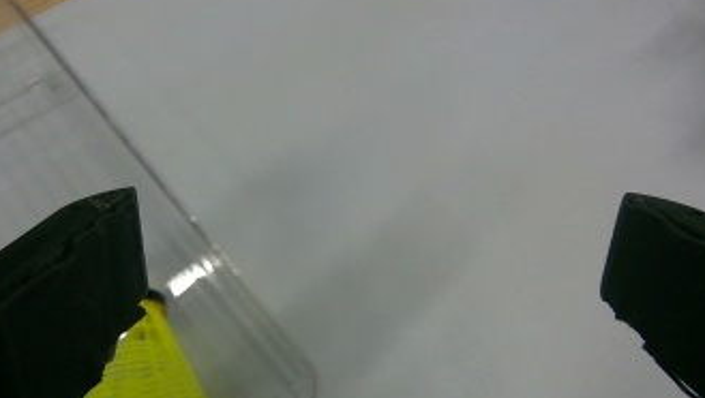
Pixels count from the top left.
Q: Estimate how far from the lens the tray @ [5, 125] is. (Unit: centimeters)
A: 25.9 cm
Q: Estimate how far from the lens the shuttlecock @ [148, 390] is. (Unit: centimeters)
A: 20.5 cm
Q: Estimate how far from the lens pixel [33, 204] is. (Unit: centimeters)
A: 24.1 cm
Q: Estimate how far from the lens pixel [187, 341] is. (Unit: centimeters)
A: 22.2 cm
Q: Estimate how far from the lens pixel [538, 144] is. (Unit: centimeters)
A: 29.7 cm
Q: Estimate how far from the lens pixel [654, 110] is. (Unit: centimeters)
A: 32.0 cm
